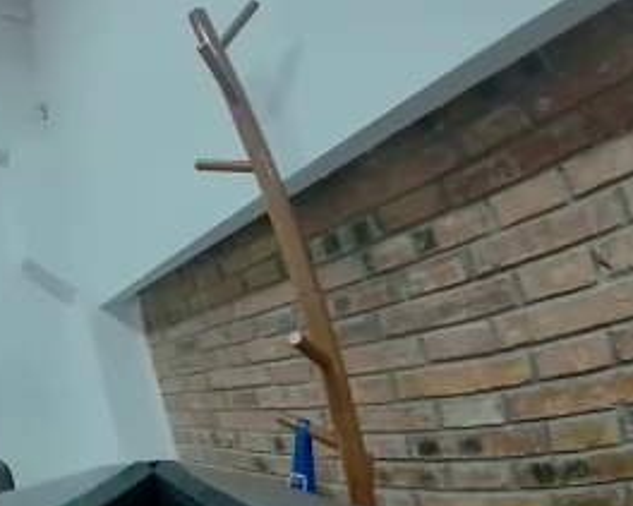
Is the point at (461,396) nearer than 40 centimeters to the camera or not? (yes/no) no
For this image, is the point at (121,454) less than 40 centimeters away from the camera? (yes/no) no
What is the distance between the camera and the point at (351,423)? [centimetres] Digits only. 45.1
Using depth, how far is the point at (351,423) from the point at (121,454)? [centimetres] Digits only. 90.9
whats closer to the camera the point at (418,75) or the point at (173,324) point at (418,75)
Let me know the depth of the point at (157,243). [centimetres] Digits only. 83.6
